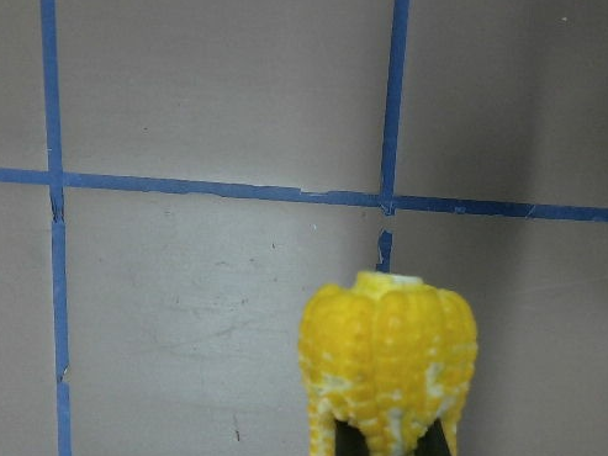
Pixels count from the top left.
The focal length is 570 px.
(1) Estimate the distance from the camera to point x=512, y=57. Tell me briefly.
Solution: Point x=512, y=57 appears at a camera distance of 15.1 inches.
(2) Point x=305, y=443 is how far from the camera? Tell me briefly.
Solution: Looking through the camera, point x=305, y=443 is about 17.7 inches away.
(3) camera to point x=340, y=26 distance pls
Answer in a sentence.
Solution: Seen from the camera, point x=340, y=26 lies at a depth of 15.3 inches.
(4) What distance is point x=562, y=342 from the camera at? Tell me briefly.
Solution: The range from the camera to point x=562, y=342 is 16.4 inches.
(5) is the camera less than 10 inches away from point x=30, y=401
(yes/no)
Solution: No.
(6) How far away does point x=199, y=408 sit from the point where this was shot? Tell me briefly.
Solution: Looking through the camera, point x=199, y=408 is about 17.7 inches away.
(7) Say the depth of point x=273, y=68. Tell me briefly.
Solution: The scene depth at point x=273, y=68 is 15.7 inches.
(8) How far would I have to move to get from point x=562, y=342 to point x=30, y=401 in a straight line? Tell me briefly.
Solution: Point x=562, y=342 and point x=30, y=401 are 16.3 inches apart.
